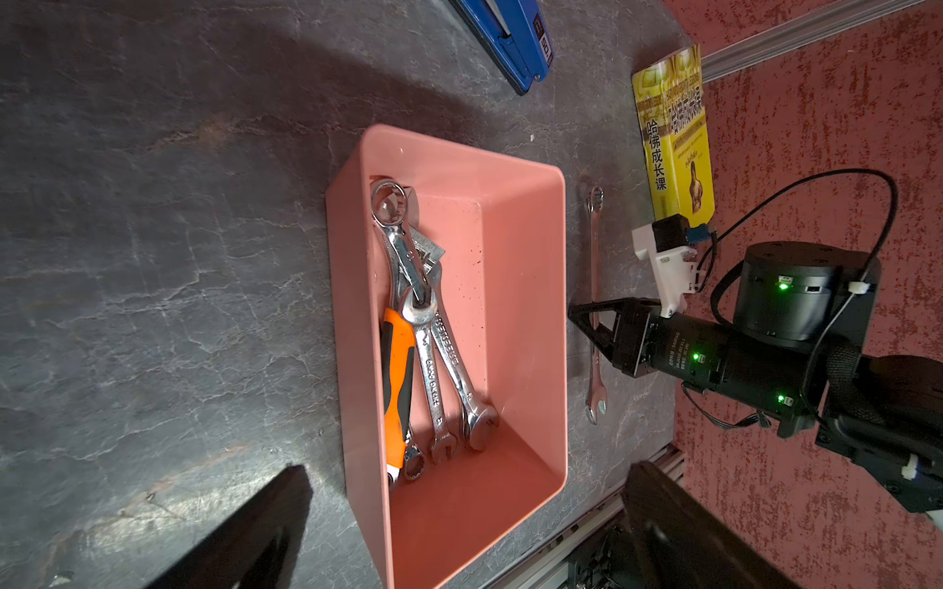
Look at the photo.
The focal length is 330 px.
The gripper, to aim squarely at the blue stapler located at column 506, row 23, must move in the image up.
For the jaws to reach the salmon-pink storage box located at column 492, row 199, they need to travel 2 cm to the right, 2 cm up and 23 cm forward.
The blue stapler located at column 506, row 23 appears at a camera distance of 28 cm.
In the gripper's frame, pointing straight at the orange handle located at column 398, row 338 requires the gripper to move down.
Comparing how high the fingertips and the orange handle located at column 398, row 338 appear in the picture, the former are lower.
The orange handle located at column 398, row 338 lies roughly 15 cm from the fingertips.
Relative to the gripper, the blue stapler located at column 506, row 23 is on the right.
